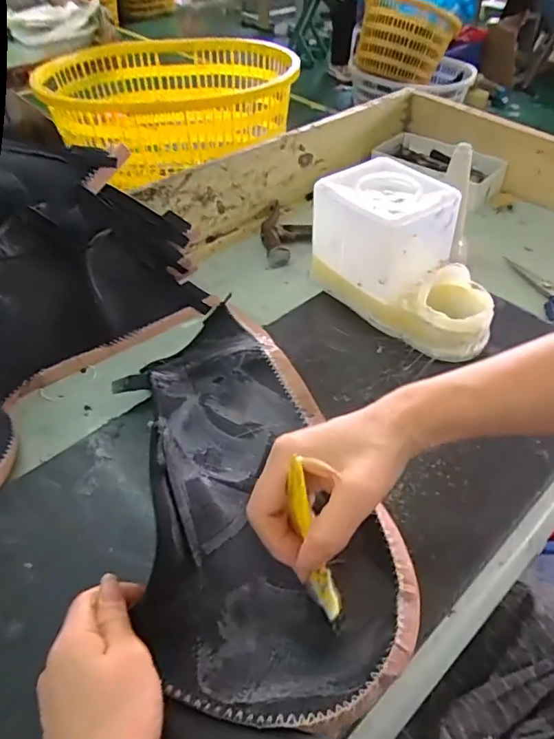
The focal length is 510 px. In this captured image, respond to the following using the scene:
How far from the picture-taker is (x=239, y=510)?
375mm

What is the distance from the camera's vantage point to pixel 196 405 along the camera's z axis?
462 mm

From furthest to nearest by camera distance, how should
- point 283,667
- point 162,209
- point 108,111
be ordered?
point 108,111, point 162,209, point 283,667

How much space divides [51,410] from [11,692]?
10.19 inches

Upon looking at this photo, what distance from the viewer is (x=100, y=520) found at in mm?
392

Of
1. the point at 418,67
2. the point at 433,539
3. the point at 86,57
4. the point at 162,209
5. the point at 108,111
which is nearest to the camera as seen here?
the point at 433,539

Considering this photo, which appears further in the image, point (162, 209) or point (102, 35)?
point (102, 35)

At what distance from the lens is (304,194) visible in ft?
2.59

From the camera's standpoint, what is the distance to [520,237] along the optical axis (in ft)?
2.31

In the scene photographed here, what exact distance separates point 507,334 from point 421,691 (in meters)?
0.35

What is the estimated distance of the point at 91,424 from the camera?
494mm

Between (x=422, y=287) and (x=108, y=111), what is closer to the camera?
(x=422, y=287)

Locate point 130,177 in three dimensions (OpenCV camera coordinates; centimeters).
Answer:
(-34.5, -45.1, 119.4)

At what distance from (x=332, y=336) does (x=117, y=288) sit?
0.776 ft

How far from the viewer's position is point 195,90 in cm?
147.8

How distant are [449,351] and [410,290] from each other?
74 millimetres

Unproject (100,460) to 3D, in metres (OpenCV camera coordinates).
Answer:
(-0.149, 0.077, 0.427)

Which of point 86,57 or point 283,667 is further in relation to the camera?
point 86,57

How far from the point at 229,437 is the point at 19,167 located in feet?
1.11

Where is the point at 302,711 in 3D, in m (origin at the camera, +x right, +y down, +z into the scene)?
(0.014, 0.196, 0.292)

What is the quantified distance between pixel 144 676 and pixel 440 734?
244 millimetres

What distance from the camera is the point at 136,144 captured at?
117.2cm

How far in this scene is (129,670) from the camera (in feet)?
0.85
